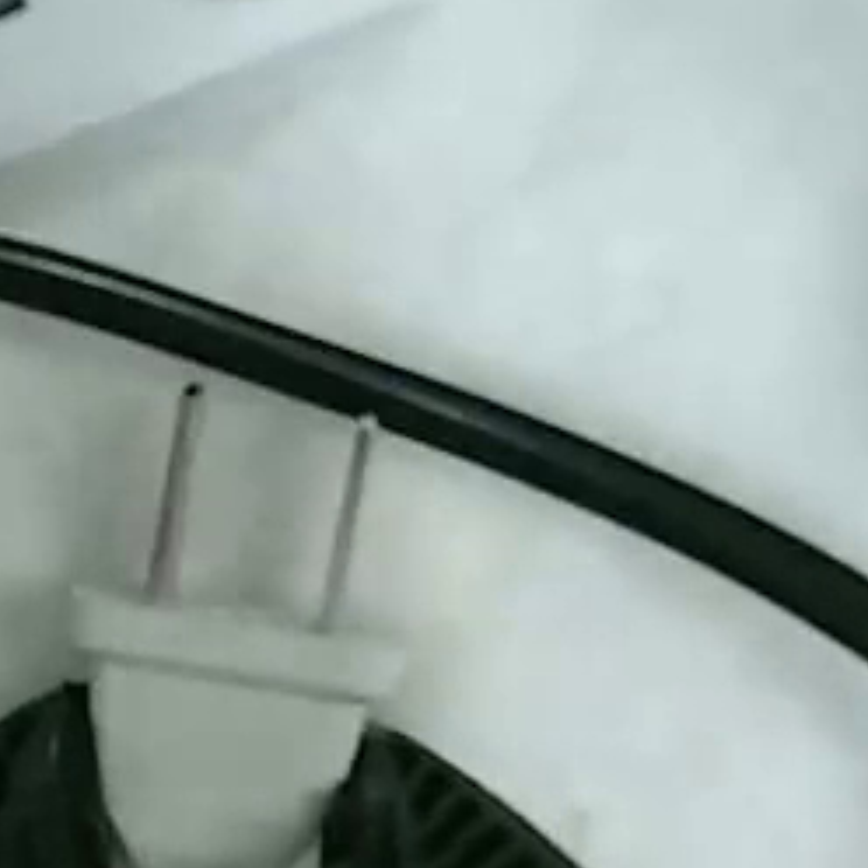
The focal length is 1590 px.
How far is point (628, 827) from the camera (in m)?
0.132
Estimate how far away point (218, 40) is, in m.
0.124
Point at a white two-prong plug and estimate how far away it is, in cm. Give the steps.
Location: (225, 712)
Edge pixels: (98, 759), (360, 739)
Span in pixels = √((360 − 98)² + (759 − 739)²) = 263 px
Physical span ≈ 2.0 cm
Depth = focal length × physical span / span in pixels = 1590 × 2.0 / 263 = 12.1 cm
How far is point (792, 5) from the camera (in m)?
0.128
